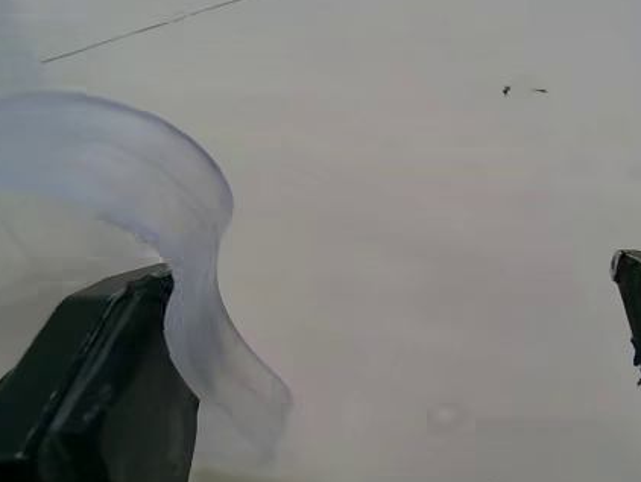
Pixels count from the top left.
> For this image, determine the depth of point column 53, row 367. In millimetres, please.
65 mm
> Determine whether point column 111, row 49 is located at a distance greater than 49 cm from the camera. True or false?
False
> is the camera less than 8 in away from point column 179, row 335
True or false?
True
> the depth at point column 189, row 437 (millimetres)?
82 mm
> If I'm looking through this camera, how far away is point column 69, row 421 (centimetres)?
6.0 cm
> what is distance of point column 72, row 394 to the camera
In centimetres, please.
6.2 cm
